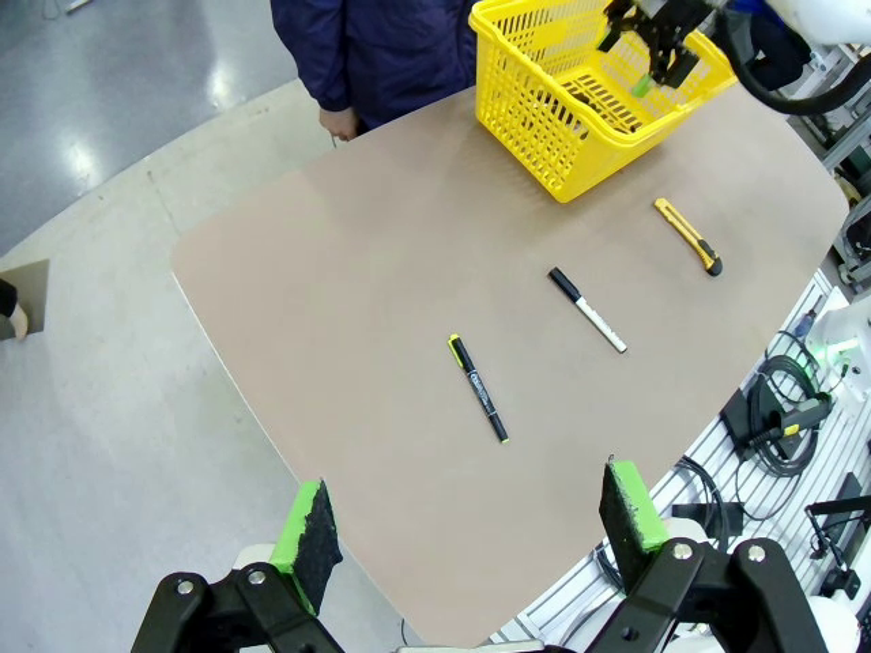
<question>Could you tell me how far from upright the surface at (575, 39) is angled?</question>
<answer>Approximately 7°</answer>
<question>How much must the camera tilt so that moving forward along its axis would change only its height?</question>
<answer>Approximately 21°</answer>
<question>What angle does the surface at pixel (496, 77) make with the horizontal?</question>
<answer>Approximately 80°</answer>
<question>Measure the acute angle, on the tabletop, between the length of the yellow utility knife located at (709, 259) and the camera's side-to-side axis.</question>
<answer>Approximately 53°</answer>
